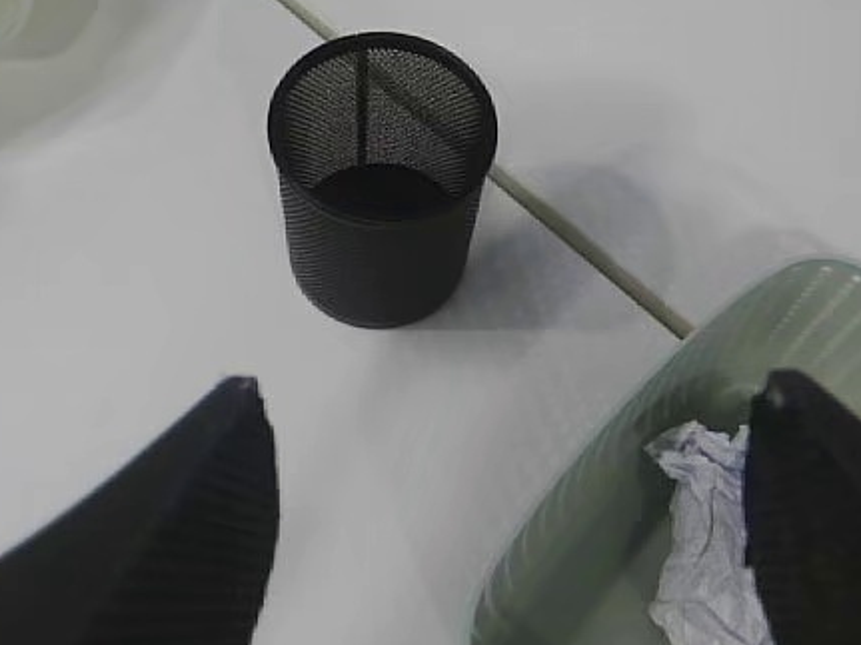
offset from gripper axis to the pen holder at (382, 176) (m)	left 0.052 / down 0.103
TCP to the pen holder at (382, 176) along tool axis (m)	0.309
